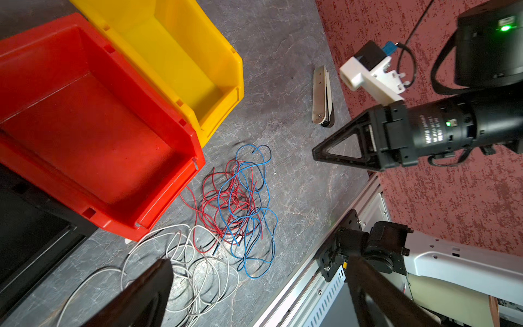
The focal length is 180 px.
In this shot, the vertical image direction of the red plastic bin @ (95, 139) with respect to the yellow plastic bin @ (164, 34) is down.
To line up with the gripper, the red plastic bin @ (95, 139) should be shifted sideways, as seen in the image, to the right.
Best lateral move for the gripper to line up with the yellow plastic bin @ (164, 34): left.
